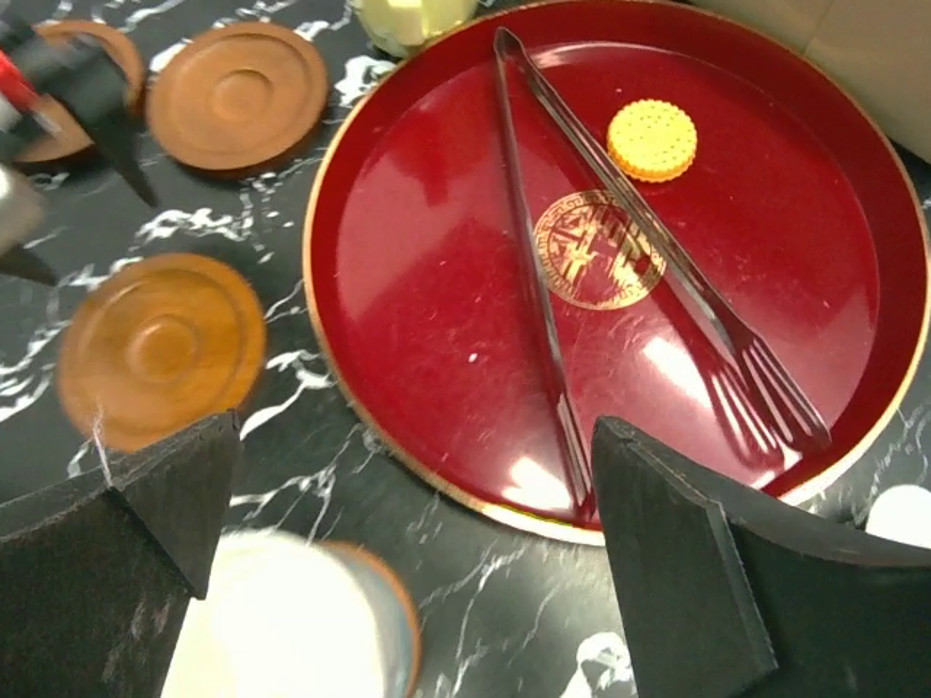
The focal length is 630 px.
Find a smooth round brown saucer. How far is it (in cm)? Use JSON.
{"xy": [166, 335], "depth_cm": 33.1}
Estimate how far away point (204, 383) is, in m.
0.320
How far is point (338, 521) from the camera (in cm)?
29.9
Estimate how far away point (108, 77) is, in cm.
22.1
